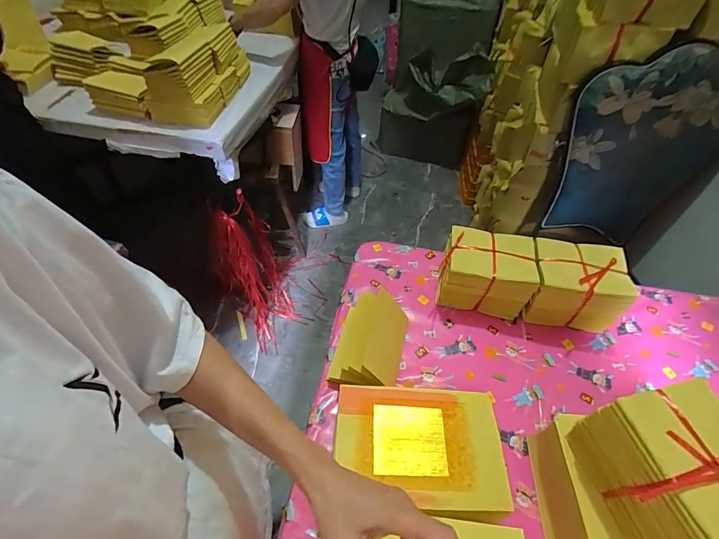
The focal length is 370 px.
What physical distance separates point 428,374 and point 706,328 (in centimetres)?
59.4

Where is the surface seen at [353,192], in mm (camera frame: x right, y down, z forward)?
(-35, -425, 2020)

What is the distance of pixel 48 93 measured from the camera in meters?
1.124

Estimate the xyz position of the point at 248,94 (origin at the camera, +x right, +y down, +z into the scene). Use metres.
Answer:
(-0.428, -0.673, 1.405)

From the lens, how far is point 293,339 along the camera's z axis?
1.533m

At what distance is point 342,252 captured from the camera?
5.860 feet

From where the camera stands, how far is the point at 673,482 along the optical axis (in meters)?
0.350

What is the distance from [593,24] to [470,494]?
1141 mm

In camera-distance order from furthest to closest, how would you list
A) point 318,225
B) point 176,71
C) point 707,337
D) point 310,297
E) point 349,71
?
1. point 318,225
2. point 310,297
3. point 349,71
4. point 176,71
5. point 707,337

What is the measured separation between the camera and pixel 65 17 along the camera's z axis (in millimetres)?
1360

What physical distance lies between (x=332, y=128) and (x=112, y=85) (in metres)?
0.849

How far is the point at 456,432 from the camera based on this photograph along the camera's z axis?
523 mm

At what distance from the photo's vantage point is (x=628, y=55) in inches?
38.20

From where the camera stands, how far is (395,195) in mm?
2101

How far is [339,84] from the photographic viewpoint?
146.6cm

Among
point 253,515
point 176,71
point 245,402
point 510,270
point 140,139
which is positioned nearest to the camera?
point 245,402

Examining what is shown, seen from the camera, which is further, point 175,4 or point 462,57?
point 462,57

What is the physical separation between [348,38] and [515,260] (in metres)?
1.181

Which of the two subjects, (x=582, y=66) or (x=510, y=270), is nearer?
(x=510, y=270)

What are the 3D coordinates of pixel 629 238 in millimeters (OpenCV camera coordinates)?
(951, -108, 1286)

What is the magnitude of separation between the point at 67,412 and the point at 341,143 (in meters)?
1.564

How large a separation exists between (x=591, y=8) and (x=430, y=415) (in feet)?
3.684
